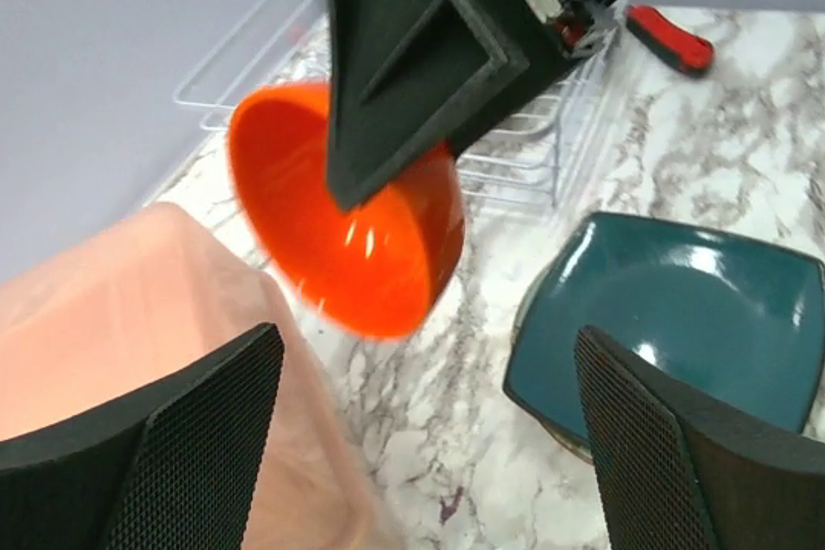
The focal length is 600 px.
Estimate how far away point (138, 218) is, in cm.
34.0
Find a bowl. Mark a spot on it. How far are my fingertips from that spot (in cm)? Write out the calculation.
Where the fingertips would meet: pixel (426, 339), depth ≈ 14.9 cm
Bowl: pixel (349, 225), depth ≈ 26.1 cm
Forward = object depth - fingertip depth = 26.1 - 14.9 = 11.2 cm
Right of the fingertips ≈ -3.8 cm
Down from the fingertips ≈ -3.5 cm
Total distance = √(forward² + right² + down²) = √(11.2² + (-3.8)² + (-3.5)²) = 12.3 cm
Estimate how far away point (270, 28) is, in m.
0.81
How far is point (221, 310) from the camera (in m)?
0.31
